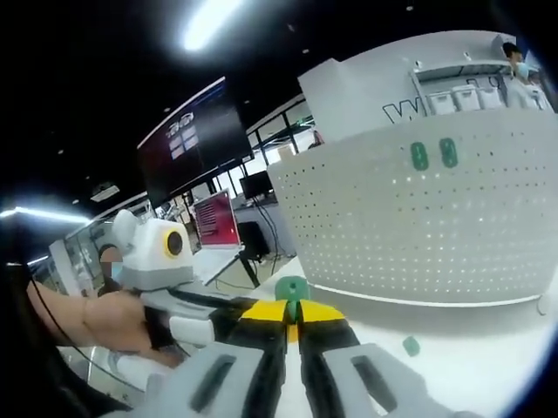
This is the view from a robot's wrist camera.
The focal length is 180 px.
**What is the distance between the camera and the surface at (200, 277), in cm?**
59.4 centimetres

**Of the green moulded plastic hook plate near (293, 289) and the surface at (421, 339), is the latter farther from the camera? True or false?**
true

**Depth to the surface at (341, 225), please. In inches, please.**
14.8 inches

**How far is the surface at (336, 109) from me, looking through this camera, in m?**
2.385 metres

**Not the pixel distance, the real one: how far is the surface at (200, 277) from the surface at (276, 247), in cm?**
227.8 centimetres

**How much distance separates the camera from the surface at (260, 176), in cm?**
286.0 centimetres

